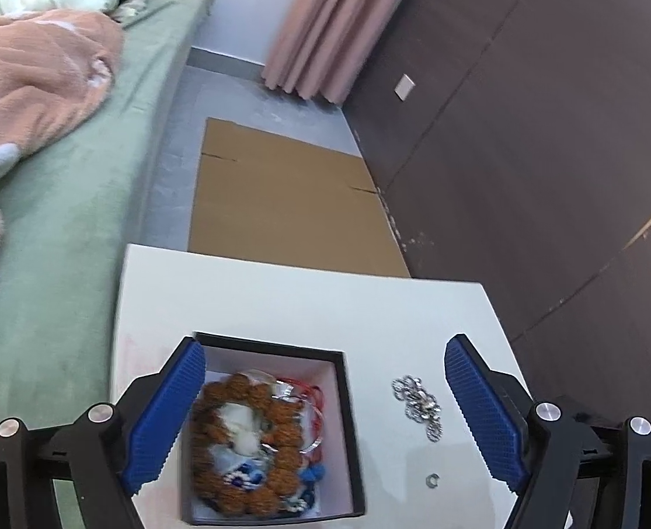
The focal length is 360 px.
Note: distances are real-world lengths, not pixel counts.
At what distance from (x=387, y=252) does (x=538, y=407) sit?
1.134 m

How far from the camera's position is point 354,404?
0.293 metres

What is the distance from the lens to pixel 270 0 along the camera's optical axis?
1.284m

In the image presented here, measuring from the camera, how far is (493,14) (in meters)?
0.876

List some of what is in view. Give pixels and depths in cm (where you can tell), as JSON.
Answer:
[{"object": "white table", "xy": [299, 303], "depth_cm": 33.5}, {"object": "small silver ring", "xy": [433, 480]}, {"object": "dark panelled wall", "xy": [585, 134], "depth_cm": 63.6}, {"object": "brown bead bracelet", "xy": [240, 444]}, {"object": "green sheet", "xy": [49, 233], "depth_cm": 25.0}, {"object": "silver chain", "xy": [417, 403]}]

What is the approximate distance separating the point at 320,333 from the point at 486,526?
0.856ft

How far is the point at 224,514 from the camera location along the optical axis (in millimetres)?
187

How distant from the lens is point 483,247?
2.991 feet

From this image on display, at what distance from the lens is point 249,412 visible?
23.1 centimetres

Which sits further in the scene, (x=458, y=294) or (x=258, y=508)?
(x=458, y=294)

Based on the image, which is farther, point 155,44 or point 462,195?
point 462,195

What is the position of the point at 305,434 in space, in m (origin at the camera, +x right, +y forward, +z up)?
(-0.014, 0.244, -0.126)

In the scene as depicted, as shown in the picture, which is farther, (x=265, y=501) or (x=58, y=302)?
(x=58, y=302)

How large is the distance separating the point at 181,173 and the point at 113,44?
620mm

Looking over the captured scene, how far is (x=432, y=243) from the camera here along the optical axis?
1091 millimetres

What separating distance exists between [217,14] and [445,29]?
0.995 metres

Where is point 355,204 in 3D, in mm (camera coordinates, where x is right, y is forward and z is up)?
(110, 1290, 219)

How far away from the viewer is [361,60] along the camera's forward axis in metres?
1.493
